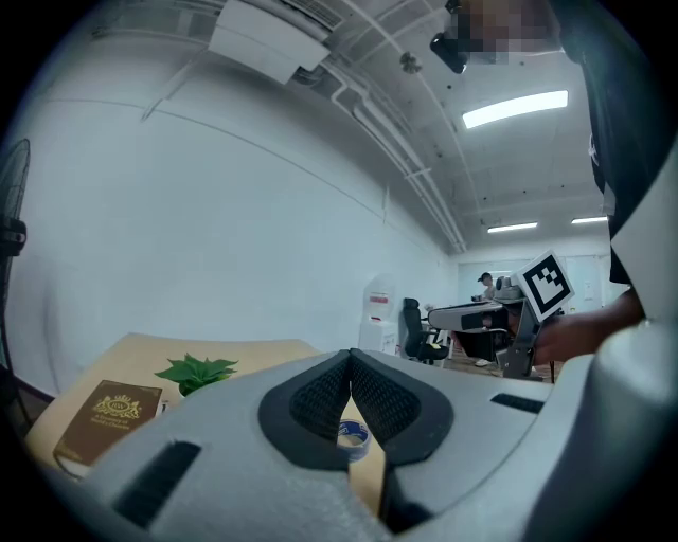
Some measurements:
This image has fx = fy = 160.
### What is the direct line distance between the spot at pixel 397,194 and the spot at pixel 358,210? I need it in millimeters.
approximately 1135 mm

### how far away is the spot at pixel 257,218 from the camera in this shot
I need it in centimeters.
approximately 100.0 cm

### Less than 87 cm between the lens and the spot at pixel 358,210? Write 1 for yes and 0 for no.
0

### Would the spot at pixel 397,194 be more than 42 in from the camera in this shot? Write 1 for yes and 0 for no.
1

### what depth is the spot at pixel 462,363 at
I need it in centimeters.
approximately 220.6 cm

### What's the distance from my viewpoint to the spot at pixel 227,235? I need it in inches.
approximately 34.0 in

